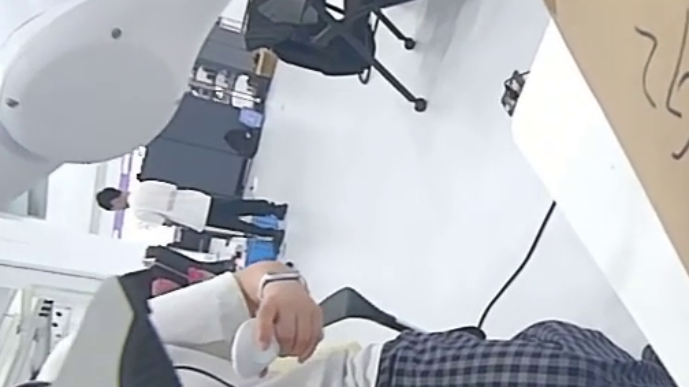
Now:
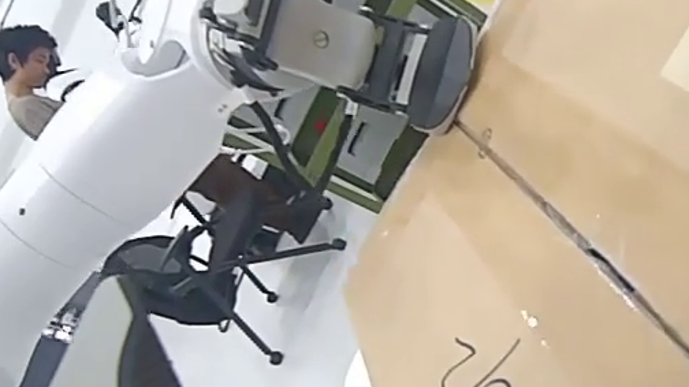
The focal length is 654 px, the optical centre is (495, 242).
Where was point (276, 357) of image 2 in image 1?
[420, 104]
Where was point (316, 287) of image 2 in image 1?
[454, 29]
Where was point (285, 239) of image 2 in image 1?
out of view
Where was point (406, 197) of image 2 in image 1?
out of view
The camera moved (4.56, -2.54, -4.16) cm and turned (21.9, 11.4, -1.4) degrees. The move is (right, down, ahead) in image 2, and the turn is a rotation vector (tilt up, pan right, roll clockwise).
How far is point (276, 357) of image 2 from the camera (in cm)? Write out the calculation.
Match in image 1: (420, 104)
Lens distortion: small
Without the rotation = (420, 104) rotated by (-21.9, -11.4, 1.4) degrees = (283, 354)
Parallax in x = 283 − 276 = 7 px, too small to triangulate
Estimated depth ≈ 256.1 cm
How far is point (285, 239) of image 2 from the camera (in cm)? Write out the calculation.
Match in image 1: out of view, so can't triangulate
Estimated depth ≈ 280.0 cm
